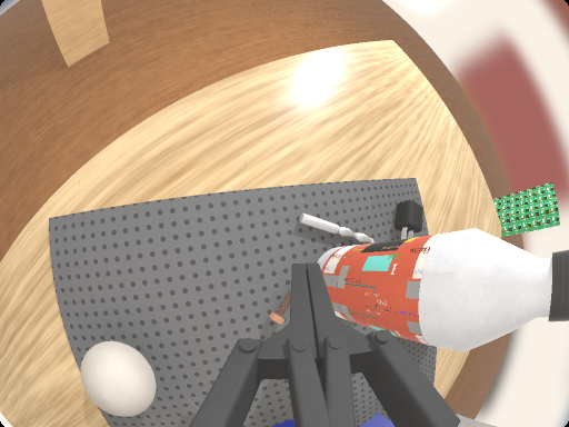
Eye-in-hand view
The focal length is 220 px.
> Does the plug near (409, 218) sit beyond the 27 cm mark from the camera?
nope
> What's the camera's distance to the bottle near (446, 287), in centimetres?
It's 7 cm away.
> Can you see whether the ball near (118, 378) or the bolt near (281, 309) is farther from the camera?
The bolt is the farther one.
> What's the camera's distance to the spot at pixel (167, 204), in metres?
0.15 m.
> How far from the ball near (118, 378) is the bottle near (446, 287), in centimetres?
Roughly 18 cm in a straight line.
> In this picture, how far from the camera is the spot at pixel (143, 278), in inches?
Maybe 5 in.
